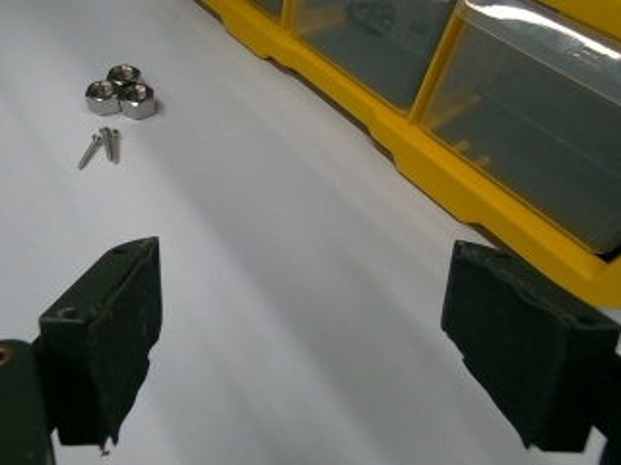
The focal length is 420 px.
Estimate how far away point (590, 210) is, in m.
0.192
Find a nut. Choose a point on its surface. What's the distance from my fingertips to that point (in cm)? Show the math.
Where the fingertips would meet: at (295, 257), depth ~ 11.2 cm
Nut: at (136, 101), depth ~ 26.2 cm
Forward = object depth - fingertip depth = 26.2 - 11.2 = 15.0 cm
Right of the fingertips ~ -8.7 cm
Down from the fingertips ~ -8.8 cm
Total distance = sqrt(forward**2 + right**2 + down**2) = sqrt(15.0**2 + (-8.7)**2 + (-8.8)**2) = 19.4 cm
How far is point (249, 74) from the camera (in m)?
0.309
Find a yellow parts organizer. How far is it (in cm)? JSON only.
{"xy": [509, 92], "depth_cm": 19.7}
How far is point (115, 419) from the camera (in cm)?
7.1
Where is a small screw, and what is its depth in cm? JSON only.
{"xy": [98, 138], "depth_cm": 25.2}
